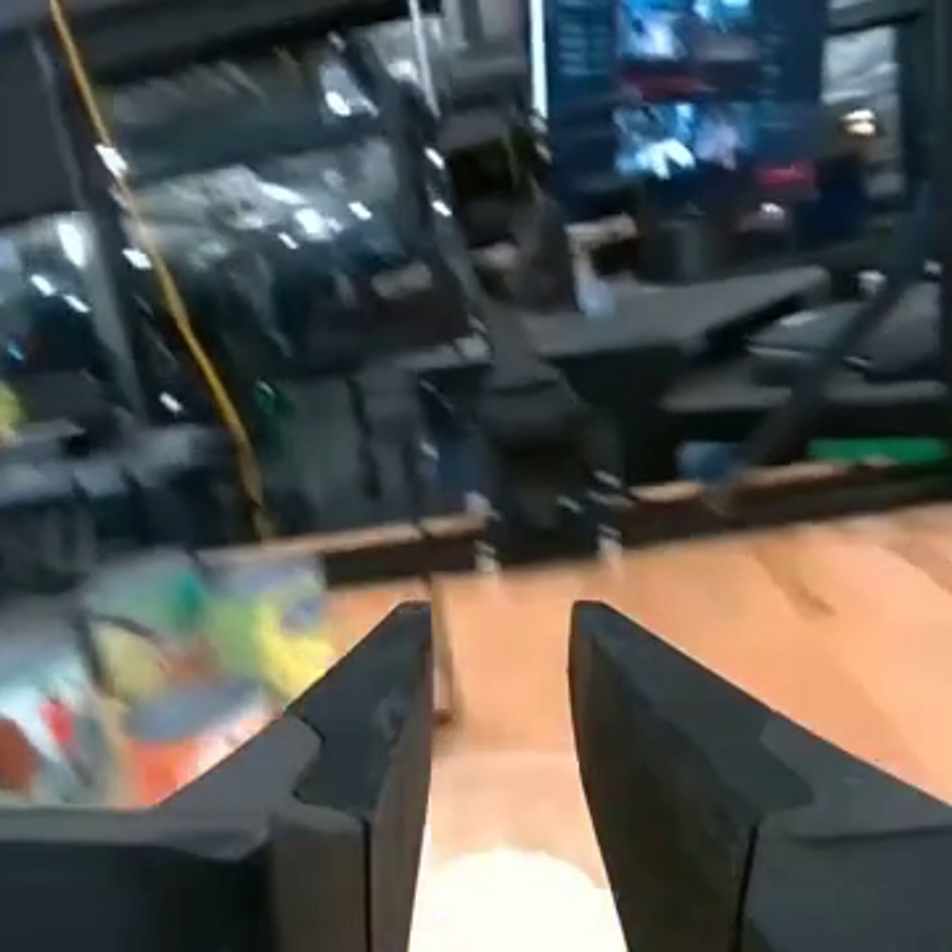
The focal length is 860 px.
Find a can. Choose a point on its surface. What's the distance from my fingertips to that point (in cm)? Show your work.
Where the fingertips would meet: at (497, 635), depth ≈ 11.0 cm
Can: at (194, 725), depth ≈ 35.6 cm
Ahead = object depth − fingertip depth = 35.6 − 11.0 = 24.6 cm
Right of the fingertips ≈ -10.3 cm
Down from the fingertips ≈ 8.1 cm
Distance = √(ahead² + right² + down²) = √(24.6² + (-10.3)² + 8.1²) = 27.9 cm
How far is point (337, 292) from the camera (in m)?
3.509
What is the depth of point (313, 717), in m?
0.073
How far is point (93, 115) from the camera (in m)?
3.248
